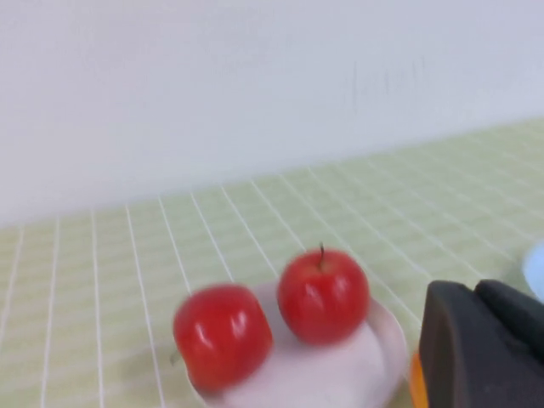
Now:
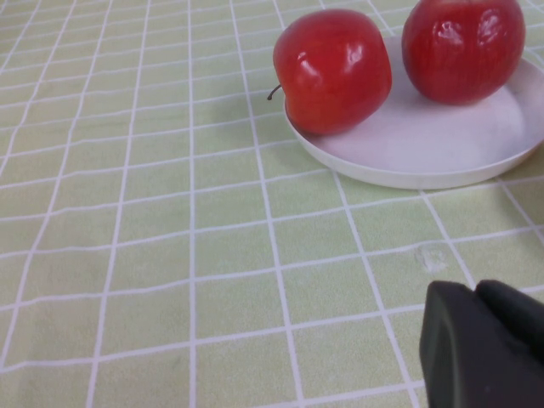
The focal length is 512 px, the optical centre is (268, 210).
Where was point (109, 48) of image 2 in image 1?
[18, 300]
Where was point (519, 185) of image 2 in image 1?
out of view
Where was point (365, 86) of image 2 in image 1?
[250, 348]
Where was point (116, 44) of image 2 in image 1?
[26, 296]
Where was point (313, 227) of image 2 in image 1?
out of view
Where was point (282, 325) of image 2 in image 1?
out of view
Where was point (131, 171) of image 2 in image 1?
out of view
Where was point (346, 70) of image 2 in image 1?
[232, 338]
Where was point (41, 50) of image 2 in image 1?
out of view
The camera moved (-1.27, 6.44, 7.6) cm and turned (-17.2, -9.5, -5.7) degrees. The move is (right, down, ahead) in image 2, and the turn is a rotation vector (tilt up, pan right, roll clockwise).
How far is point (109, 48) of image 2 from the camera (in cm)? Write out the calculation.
In image 1: (18, 300)
Lens distortion: small
With the camera's turn undone = (18, 300) rotated by (17.2, 9.5, 5.7) degrees = (117, 124)
Parallax in y = 124 − 48 = 76 px
Pixels from centre = 124 − 210 = -86 px
Depth = (focal length × move down − pixels from centre × move ahead) / parallax = (512 × 6.44 − (-86) × 7.6) / 76 = (3297.28 − (-653.6)) / 76 = 3950.88 / 76 = 52.0 cm
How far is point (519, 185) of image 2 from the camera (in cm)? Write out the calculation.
In image 1: out of view, so can't triangulate
Depth ≈ 31.0 cm
